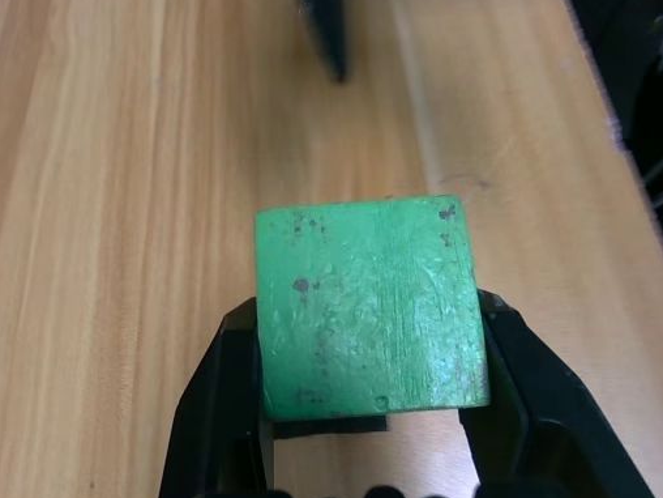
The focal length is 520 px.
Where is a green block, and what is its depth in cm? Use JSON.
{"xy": [368, 307], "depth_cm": 10.3}
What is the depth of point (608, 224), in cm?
22.2
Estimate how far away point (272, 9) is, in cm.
30.1
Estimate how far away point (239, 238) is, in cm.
24.2
